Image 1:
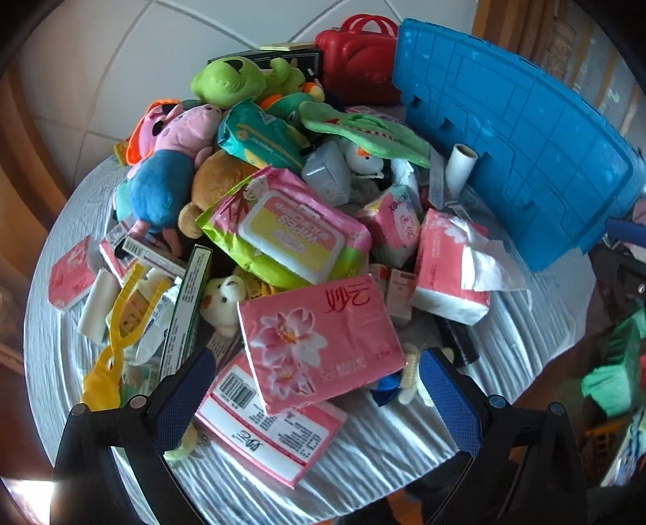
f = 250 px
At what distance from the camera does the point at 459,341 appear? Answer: 0.246 metres
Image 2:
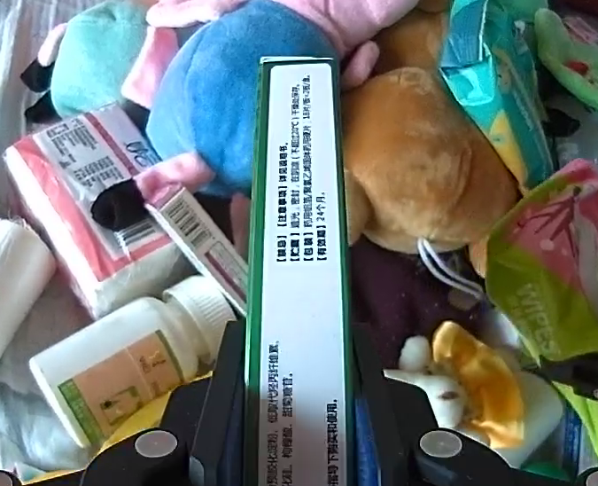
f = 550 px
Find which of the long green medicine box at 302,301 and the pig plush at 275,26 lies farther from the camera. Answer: the pig plush
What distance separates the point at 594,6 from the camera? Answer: 0.654 metres
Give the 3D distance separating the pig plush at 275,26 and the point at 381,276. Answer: 0.147 metres
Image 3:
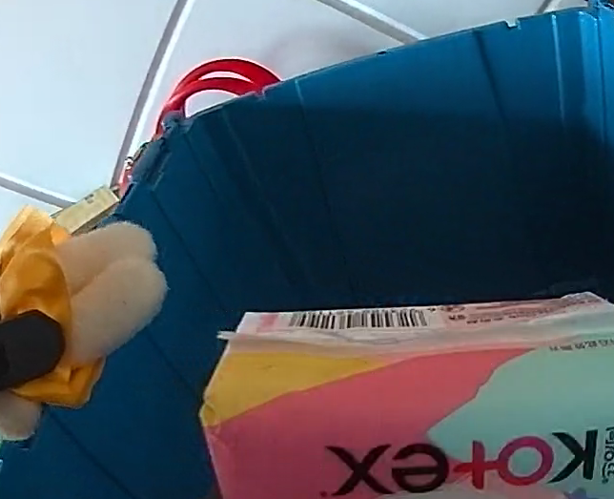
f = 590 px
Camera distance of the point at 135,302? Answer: 0.168 metres
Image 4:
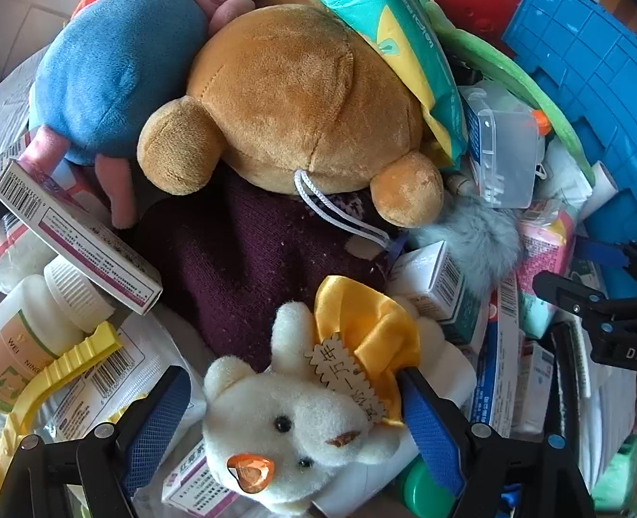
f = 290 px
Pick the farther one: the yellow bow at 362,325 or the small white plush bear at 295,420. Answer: the yellow bow
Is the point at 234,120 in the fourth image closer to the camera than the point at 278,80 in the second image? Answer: yep
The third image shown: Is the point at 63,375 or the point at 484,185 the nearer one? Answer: the point at 63,375
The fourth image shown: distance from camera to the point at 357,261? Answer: 0.141 metres
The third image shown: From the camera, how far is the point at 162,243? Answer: 0.413 metres
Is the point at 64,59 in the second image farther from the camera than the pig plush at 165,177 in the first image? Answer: yep
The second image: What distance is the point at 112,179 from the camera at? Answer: 0.282 metres
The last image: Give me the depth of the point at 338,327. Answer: 0.107 metres
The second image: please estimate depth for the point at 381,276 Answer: 0.304 metres
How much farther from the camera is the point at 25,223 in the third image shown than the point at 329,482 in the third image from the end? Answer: 0.092 metres
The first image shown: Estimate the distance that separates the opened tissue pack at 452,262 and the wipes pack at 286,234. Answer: 0.165 metres
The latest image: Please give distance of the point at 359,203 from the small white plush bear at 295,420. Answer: 0.104 metres
